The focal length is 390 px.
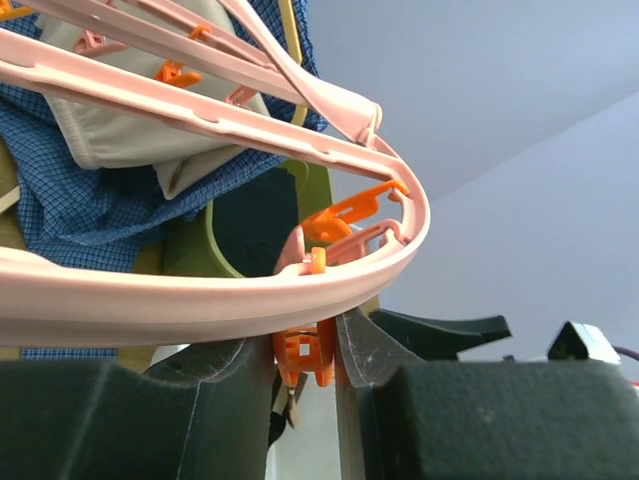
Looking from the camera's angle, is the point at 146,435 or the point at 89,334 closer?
the point at 146,435

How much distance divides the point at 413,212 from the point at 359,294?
0.058 m

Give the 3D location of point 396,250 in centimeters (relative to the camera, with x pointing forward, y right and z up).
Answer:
(13.4, 2.6, -0.2)

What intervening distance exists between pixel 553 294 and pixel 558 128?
39.7 cm

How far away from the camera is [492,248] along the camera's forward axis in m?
0.947

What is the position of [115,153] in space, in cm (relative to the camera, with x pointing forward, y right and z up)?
(48.2, -25.7, 11.3)

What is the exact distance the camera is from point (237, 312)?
3.43 inches

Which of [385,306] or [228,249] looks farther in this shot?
[385,306]

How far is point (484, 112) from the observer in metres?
0.849

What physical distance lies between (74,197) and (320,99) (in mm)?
476

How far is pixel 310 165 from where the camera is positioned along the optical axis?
2.758 ft

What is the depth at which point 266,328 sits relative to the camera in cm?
9.6

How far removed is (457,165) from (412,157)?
0.133 m

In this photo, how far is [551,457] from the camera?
0.029m

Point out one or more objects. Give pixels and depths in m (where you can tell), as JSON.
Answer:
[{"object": "orange clip", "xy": [305, 354], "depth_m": 0.125}, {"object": "hanger ring", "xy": [201, 301]}]

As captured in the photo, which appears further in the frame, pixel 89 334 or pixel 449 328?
pixel 449 328

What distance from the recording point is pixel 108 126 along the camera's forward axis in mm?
472

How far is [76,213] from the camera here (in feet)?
1.641
